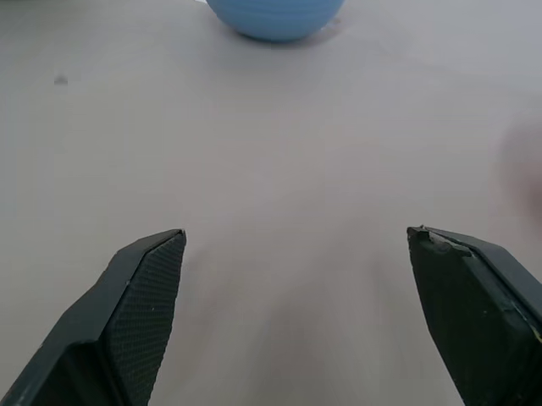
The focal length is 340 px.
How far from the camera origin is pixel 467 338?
0.07m

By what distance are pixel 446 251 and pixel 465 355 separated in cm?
2.2

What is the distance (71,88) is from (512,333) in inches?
9.03

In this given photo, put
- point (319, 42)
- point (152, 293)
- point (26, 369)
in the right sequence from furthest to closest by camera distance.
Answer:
point (319, 42)
point (152, 293)
point (26, 369)

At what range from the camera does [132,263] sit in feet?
0.24

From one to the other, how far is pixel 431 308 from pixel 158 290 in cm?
6.9

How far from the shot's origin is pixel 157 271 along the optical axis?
80mm

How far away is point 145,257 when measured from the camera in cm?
7.5

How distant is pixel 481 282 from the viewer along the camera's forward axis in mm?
66

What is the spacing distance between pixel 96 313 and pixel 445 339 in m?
0.08

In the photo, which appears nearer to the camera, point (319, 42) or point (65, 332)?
point (65, 332)

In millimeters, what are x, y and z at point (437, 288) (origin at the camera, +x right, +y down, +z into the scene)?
(43, 21, 83)

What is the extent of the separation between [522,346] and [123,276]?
0.07m

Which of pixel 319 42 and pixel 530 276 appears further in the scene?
pixel 319 42

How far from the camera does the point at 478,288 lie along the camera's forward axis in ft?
0.22

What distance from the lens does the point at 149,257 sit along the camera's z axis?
7.5 centimetres

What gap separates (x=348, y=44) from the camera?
0.848ft

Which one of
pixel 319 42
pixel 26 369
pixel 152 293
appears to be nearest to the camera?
pixel 26 369

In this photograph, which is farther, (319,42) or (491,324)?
(319,42)

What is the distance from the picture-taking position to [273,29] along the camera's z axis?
0.23 meters

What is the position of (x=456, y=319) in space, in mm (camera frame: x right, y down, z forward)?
(42, 26, 74)

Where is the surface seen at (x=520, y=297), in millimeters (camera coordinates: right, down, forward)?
(46, 17, 60)

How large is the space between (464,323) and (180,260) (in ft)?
0.24
